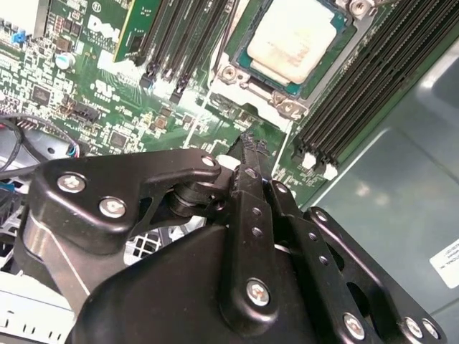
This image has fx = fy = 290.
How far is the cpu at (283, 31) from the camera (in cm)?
17.8
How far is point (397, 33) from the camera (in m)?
0.173
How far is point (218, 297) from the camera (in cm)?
6.3
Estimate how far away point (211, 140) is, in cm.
21.6
